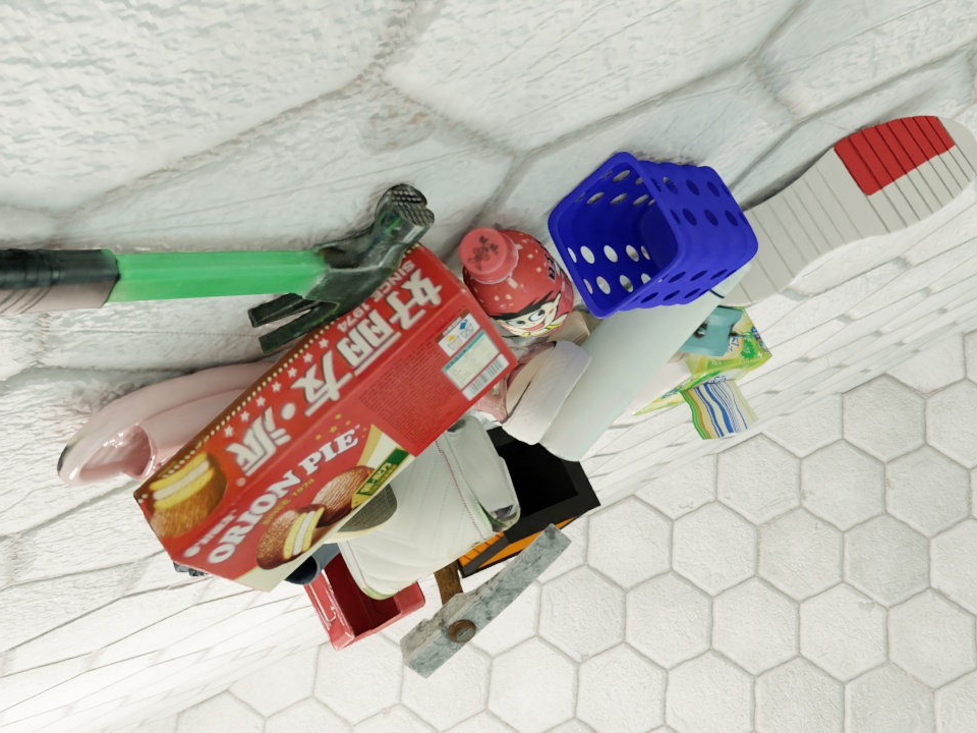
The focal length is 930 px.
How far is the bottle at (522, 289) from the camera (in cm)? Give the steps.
Edges: (472, 229), (552, 332)
Physical size across the line of sight ≈ 8.7 cm
Size in pixels = √((552 - 472)² + (332 - 229)²) = 130 px
Distance from the camera = focal length × physical size / size in pixels = 930 × 8.7 / 130 = 62.2 cm
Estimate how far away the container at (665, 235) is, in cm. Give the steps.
Edges: (571, 279), (726, 185)
Physical size across the line of sight ≈ 12.5 cm
Size in pixels = √((726 - 571)² + (279 - 185)²) = 181 px
Distance from the camera = focal length × physical size / size in pixels = 930 × 12.5 / 181 = 64.2 cm
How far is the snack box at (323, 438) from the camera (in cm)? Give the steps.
Edges: (173, 562), (468, 290)
Physical size across the line of sight ≈ 25.9 cm
Size in pixels = √((468 - 173)² + (562 - 290)²) = 401 px
Distance from the camera = focal length × physical size / size in pixels = 930 × 25.9 / 401 = 60.1 cm
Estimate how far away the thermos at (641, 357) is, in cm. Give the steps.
Edges: (748, 263), (571, 460)
Physical size across the line of sight ≈ 22.6 cm
Size in pixels = √((748 - 571)² + (460 - 263)²) = 265 px
Distance from the camera = focal length × physical size / size in pixels = 930 × 22.6 / 265 = 79.3 cm
